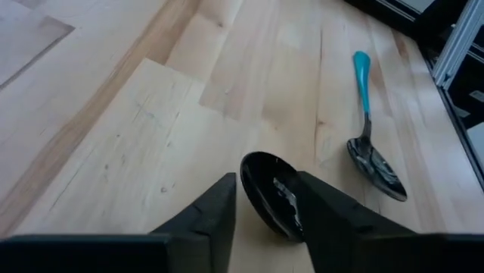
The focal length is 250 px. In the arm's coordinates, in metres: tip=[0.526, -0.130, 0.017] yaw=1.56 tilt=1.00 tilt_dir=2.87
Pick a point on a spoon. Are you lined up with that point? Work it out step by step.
Spoon: pixel (272, 196)
Spot straight below the gripper: (260, 187)
Offset right in the picture ≈ 0.008 m
Offset up in the picture ≈ -0.003 m
Picture right, in the arm's axes = (cos(yaw), sin(yaw)) = (cos(1.56), sin(1.56)) = (0.011, 1.000)
Picture up, in the arm's axes = (-sin(yaw), cos(yaw)) = (-1.000, 0.011)
Move = offset right × picture right + offset up × picture up = 0.008 × (0.011, 1.000) + (-0.003) × (-1.000, 0.011) = (0.003, 0.008) m
Goal = tip + move = (0.526, -0.130) + (0.003, 0.008) = (0.529, -0.122) m
Distance to move = √(0.003² + 0.008²) = 0.009 m
Lined up (within 0.02 m)? 0.009 < 0.02, so yes
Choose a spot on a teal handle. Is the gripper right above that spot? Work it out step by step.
Teal handle: pixel (362, 76)
Spot straight below the gripper: (260, 187)
Offset right in the picture ≈ 0.131 m
Offset up in the picture ≈ 0.151 m
Picture right, in the arm's axes = (cos(yaw), sin(yaw)) = (cos(1.56), sin(1.56)) = (0.011, 1.000)
Picture up, in the arm's axes = (-sin(yaw), cos(yaw)) = (-1.000, 0.011)
Move = offset right × picture right + offset up × picture up = 0.131 × (0.011, 1.000) + 0.151 × (-1.000, 0.011) = (-0.150, 0.133) m
Goal = tip + move = (0.526, -0.130) + (-0.150, 0.133) = (0.376, 0.003) m
Distance to move = √((-0.150)² + 0.133²) = 0.200 m
Lined up (within 0.02 m)? 0.200 ≥ 0.02, so no
